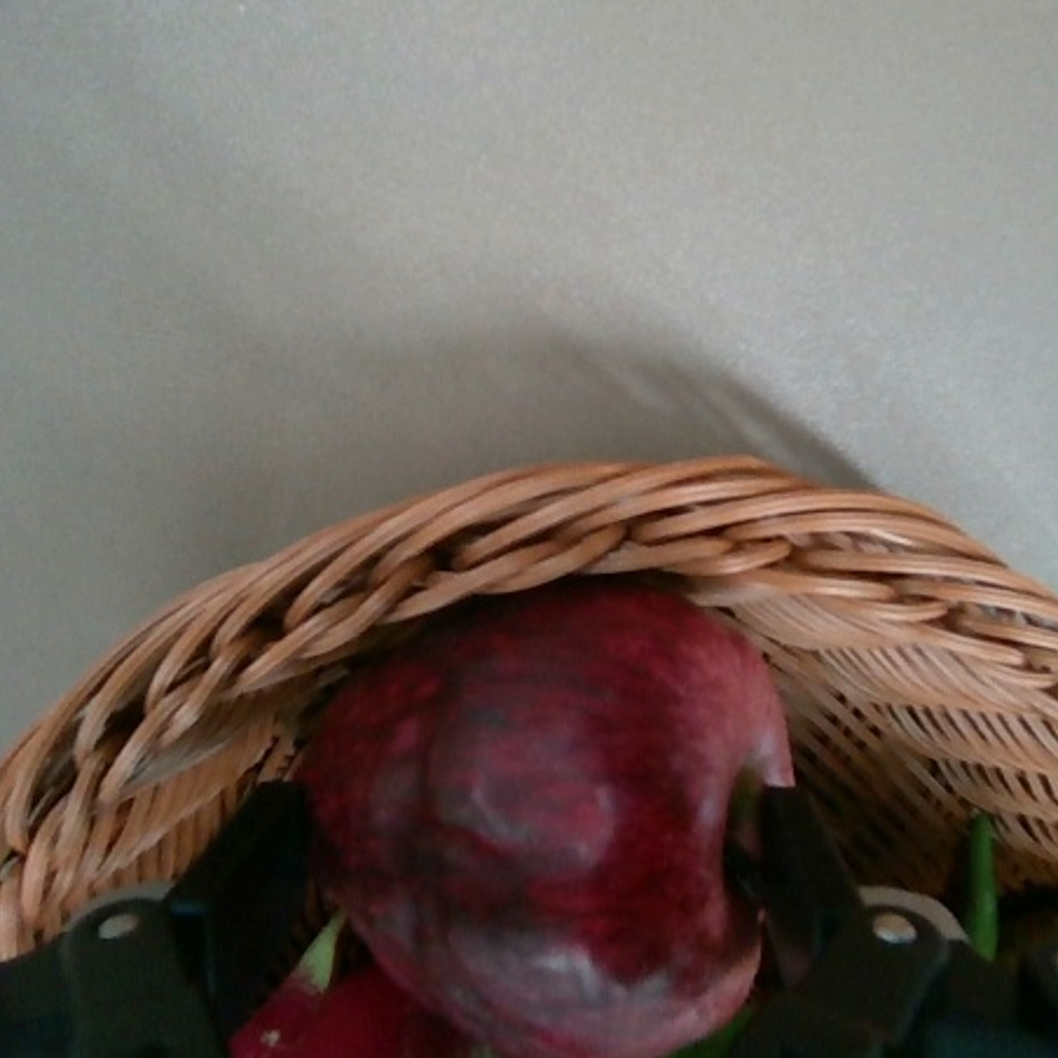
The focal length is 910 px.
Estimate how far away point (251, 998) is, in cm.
12.9
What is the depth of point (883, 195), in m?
0.183
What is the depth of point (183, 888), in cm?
11.9
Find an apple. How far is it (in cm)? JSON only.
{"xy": [539, 811], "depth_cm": 12.7}
